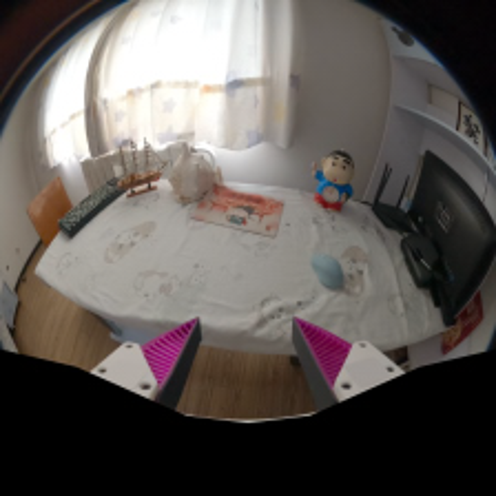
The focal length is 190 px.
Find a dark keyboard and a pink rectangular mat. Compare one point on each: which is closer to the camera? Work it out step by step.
Dark keyboard: pixel (94, 209), depth: about 51.6 cm
Pink rectangular mat: pixel (238, 211), depth: about 60.1 cm
Depths: 51.6 < 60.1
Answer: dark keyboard
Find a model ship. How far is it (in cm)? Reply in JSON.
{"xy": [138, 169], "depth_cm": 61.7}
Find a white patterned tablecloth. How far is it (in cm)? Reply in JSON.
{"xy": [200, 277], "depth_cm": 41.7}
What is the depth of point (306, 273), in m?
0.451
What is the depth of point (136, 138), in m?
0.733
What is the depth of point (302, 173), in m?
0.904
